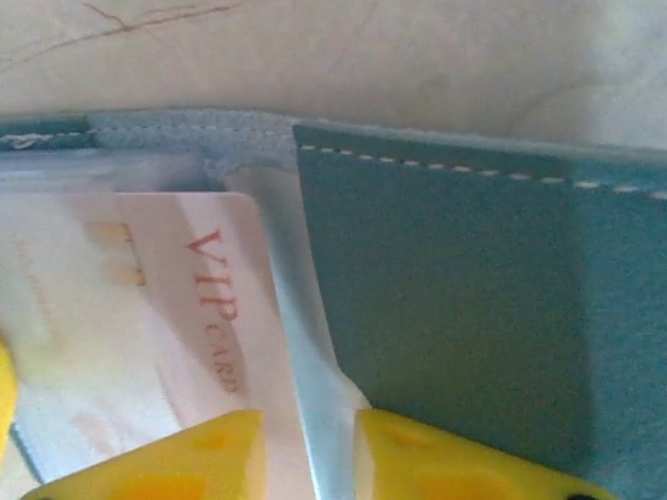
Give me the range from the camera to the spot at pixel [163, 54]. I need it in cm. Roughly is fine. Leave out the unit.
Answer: 8
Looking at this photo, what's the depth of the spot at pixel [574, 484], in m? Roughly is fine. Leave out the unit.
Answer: 0.07
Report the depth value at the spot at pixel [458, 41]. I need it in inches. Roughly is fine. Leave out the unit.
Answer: 3
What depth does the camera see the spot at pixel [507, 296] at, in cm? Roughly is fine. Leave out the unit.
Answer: 7
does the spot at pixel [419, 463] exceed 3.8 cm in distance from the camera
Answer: yes
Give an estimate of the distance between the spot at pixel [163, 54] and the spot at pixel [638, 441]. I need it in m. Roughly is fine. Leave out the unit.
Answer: 0.08
